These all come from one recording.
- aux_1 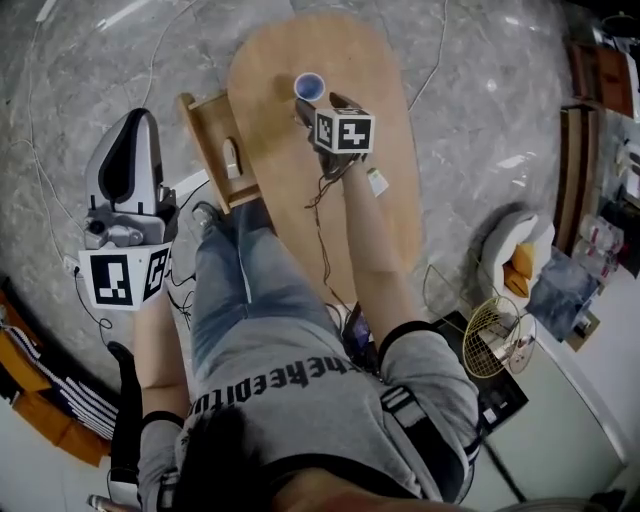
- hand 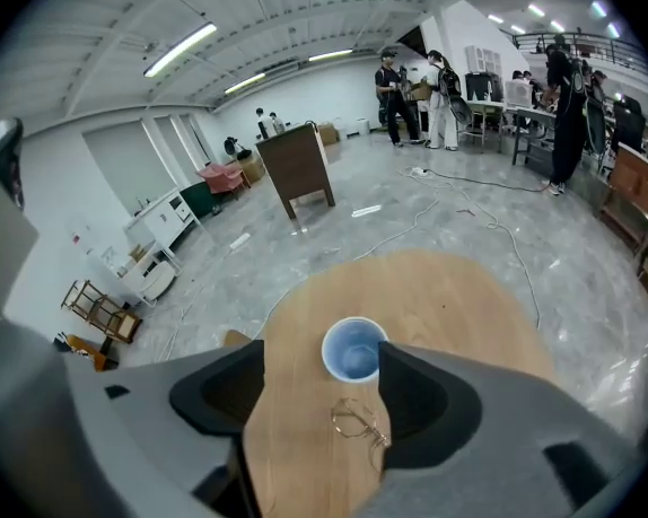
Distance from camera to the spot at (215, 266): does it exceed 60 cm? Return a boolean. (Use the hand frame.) true
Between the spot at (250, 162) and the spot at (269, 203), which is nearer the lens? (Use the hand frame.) the spot at (269, 203)
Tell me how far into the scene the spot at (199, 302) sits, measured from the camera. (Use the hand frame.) 113 cm
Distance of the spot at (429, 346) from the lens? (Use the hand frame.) 21 cm
